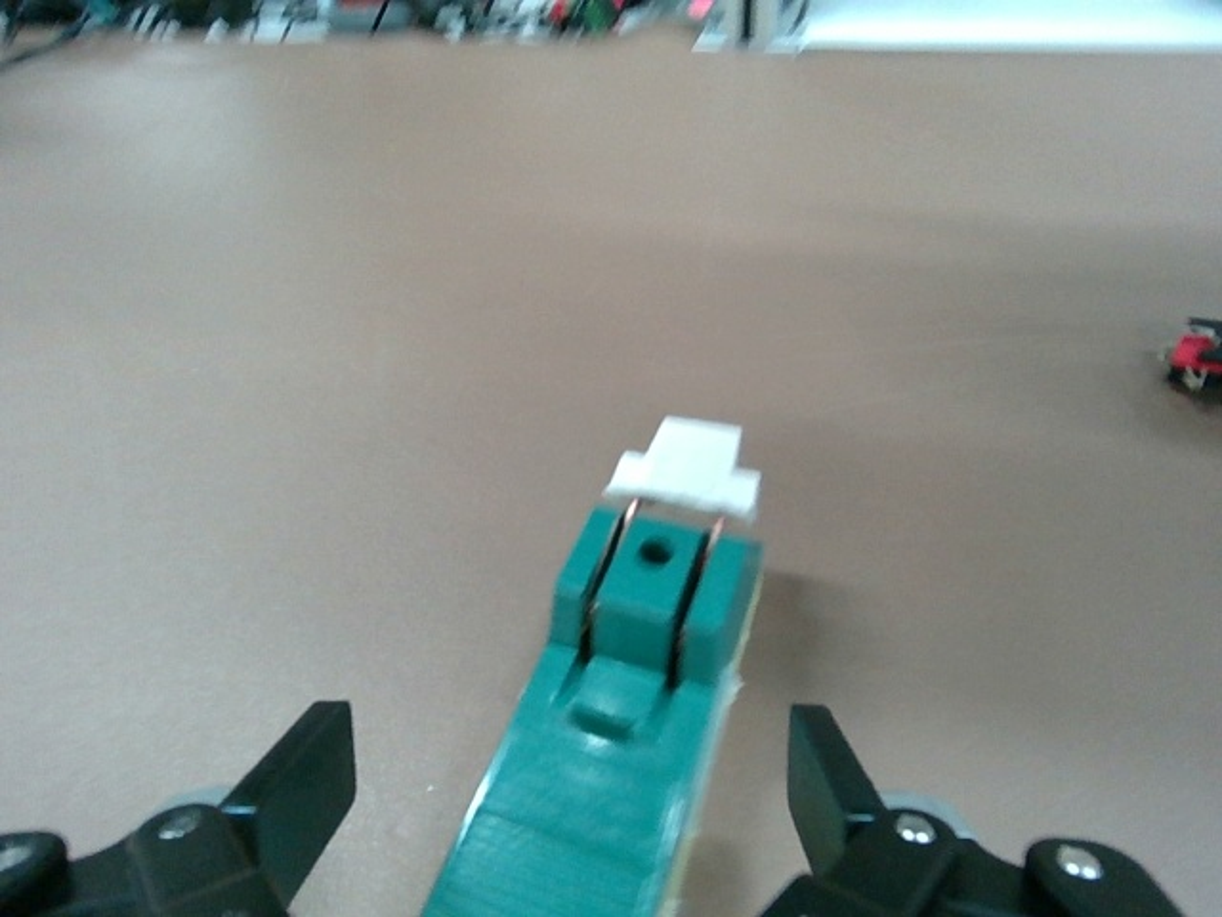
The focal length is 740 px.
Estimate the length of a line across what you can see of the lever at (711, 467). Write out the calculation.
Real size ≈ 5.0 cm
Edges: (626, 452), (761, 476)
Size in pixels = √((761 - 626)² + (476 - 452)²) = 137 px
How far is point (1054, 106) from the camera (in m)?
0.468
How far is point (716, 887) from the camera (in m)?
0.171
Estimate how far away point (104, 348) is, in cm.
34.6
